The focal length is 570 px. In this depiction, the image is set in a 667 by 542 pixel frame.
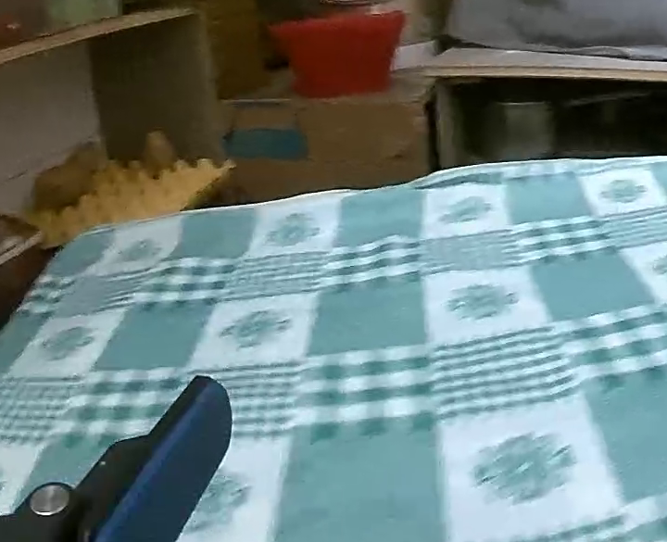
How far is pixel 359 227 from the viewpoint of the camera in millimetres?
513

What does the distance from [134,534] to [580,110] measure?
3.893ft

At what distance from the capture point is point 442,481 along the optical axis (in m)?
0.254

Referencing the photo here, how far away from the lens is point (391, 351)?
351 mm

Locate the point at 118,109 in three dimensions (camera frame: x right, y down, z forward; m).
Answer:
(-0.397, -0.274, 0.950)

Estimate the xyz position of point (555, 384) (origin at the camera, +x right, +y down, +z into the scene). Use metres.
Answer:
(0.119, 0.065, 0.294)

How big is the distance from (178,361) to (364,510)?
0.178 meters

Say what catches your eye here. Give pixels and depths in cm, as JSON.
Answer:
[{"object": "green-and-white checked cloth", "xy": [425, 336], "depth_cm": 35.9}]

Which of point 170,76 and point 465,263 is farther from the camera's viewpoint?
point 170,76

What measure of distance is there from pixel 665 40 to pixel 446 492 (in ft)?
2.819

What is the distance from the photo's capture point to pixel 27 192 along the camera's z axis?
836 mm

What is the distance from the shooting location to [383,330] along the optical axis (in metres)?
0.372

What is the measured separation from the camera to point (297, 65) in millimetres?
899

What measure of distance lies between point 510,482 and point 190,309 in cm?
27.5

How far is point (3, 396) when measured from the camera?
357 millimetres

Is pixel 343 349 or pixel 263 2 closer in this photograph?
pixel 343 349

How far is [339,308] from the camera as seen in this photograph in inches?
15.91

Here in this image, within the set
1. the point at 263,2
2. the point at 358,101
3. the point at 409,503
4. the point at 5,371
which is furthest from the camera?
the point at 263,2
